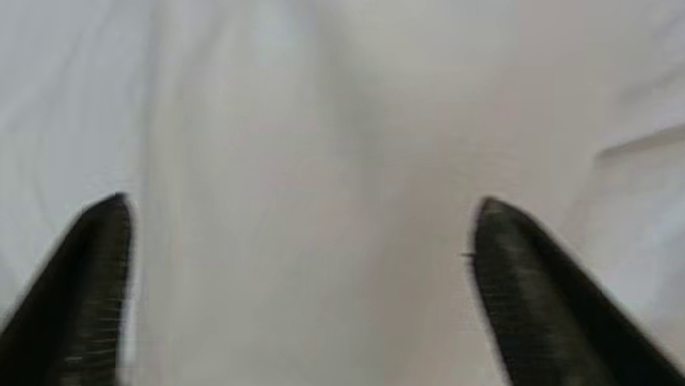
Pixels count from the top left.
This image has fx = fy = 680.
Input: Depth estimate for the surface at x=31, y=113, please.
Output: Somewhere near 450 mm.
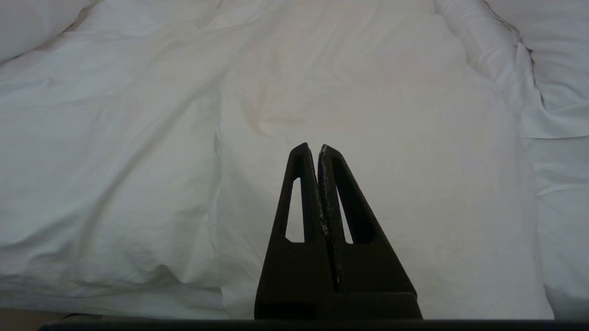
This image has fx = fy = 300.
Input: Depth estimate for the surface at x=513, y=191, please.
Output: Somewhere near 312 mm.
